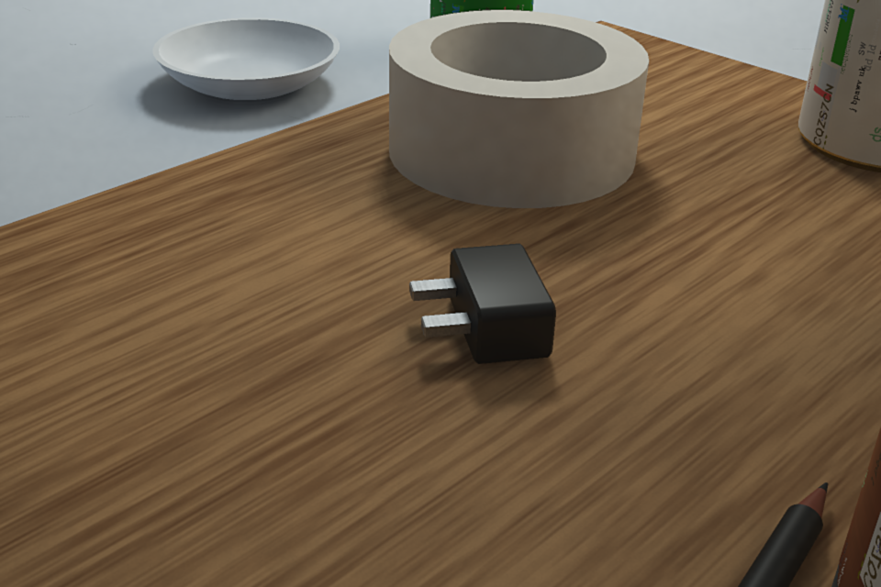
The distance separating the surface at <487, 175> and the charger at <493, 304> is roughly 10.9 cm.
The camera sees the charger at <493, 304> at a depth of 33.8 cm.
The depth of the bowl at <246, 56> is 57.4 cm.
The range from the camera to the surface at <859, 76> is 46.1 cm.
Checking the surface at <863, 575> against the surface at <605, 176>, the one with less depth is the surface at <863, 575>.
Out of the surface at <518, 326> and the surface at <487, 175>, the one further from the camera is the surface at <487, 175>.
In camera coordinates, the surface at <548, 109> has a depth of 41.8 cm.
